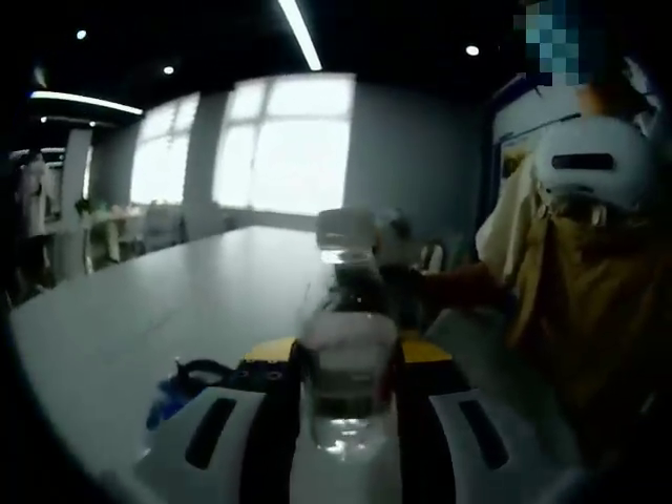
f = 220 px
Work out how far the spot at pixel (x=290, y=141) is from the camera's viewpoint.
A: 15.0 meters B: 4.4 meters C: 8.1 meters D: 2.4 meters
D

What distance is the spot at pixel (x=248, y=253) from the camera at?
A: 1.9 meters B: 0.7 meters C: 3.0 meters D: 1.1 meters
D

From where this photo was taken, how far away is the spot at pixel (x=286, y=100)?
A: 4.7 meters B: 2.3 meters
B

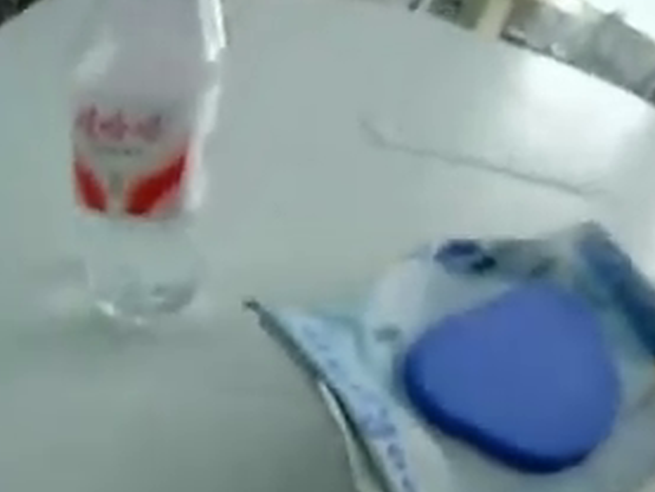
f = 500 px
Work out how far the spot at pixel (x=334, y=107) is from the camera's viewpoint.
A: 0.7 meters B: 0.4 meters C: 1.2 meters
B

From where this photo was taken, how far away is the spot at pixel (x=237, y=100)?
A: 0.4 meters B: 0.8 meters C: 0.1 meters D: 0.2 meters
A

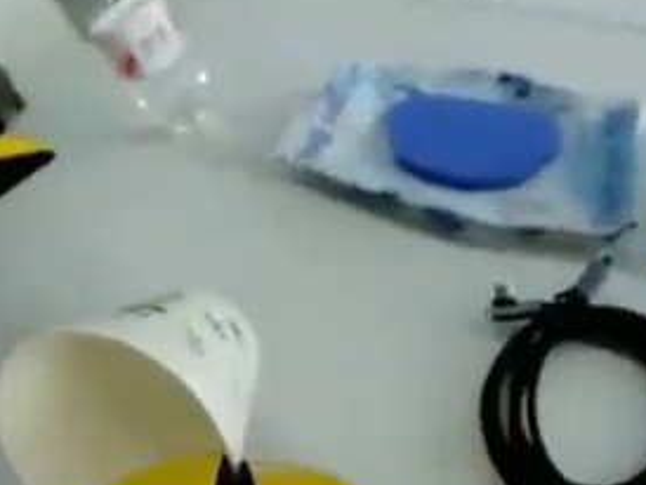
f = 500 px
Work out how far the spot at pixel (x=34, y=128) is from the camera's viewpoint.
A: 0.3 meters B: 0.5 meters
B

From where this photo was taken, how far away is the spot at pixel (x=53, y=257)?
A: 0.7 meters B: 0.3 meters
B

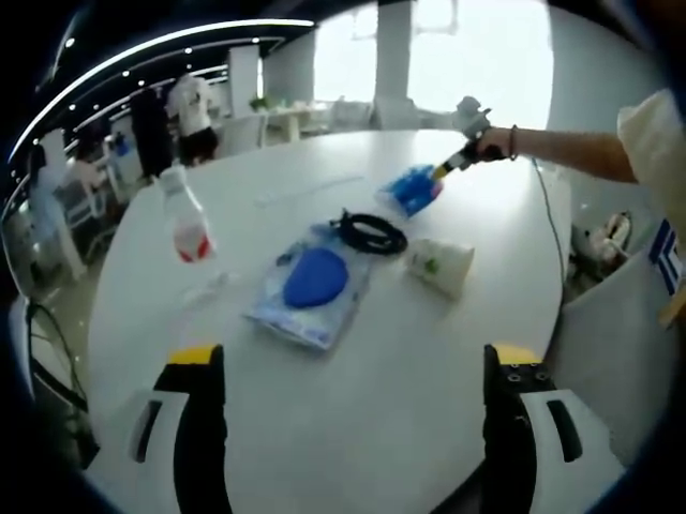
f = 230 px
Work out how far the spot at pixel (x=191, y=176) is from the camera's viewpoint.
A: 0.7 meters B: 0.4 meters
A

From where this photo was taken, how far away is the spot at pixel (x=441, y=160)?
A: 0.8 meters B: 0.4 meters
A

